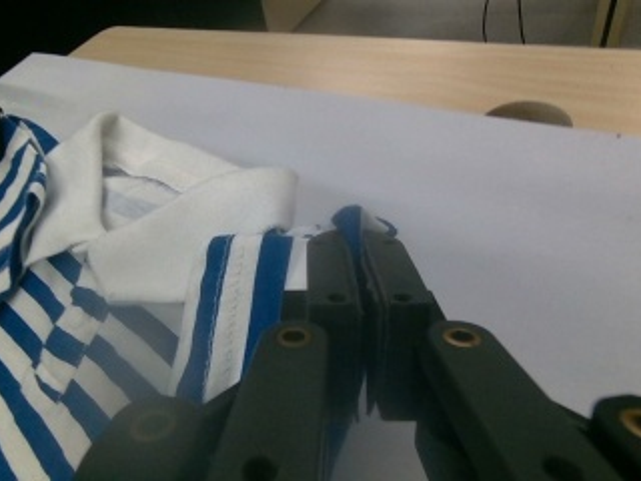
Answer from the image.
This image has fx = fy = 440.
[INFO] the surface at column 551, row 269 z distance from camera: 6.6 inches
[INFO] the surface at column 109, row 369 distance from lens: 6.3 inches
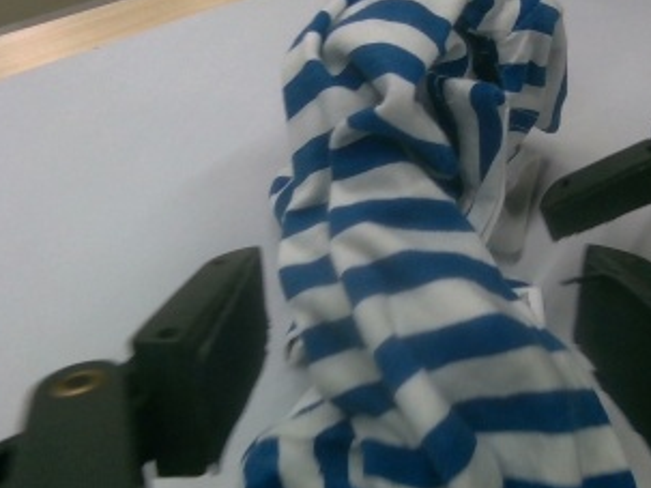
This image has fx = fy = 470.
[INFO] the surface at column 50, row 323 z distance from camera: 7.1 inches
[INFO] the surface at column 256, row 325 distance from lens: 3.7 inches
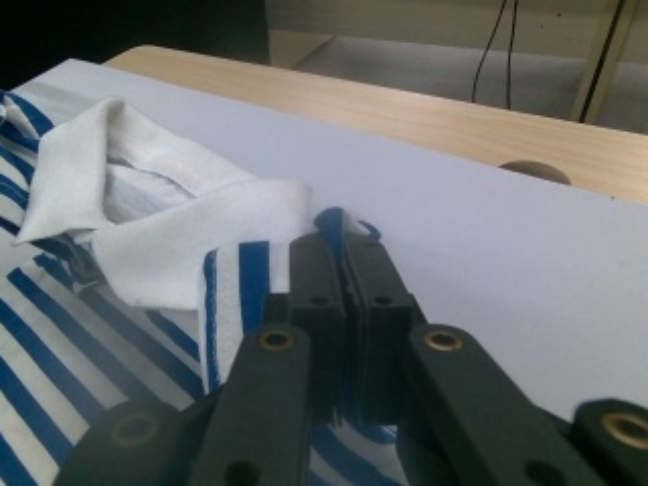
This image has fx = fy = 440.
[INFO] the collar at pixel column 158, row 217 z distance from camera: 5.9 inches
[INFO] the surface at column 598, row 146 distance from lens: 12.7 inches
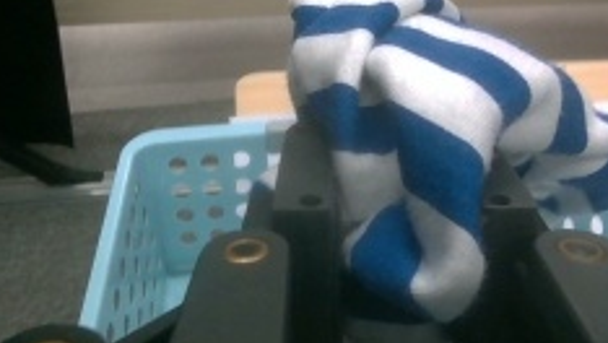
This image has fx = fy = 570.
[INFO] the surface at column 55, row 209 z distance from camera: 49.8 inches
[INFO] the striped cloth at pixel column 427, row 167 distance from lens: 3.0 inches
